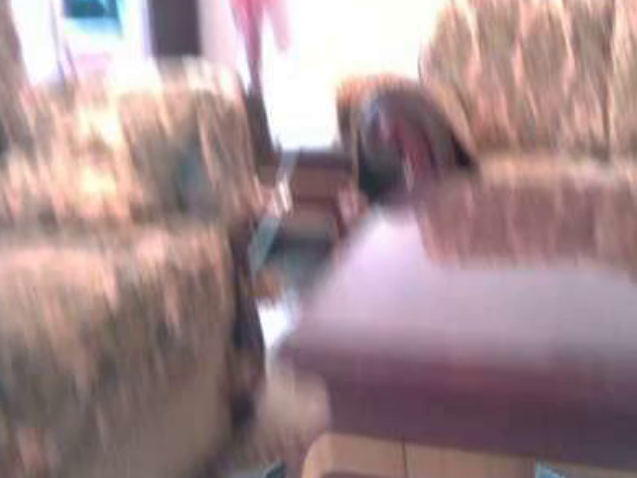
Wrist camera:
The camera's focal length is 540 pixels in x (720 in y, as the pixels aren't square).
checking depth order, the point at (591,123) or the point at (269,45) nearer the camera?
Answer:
point at (591,123)
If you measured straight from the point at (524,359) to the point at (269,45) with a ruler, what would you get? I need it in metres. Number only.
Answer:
2.41
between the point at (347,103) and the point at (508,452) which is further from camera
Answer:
point at (347,103)
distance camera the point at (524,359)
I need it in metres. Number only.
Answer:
0.48
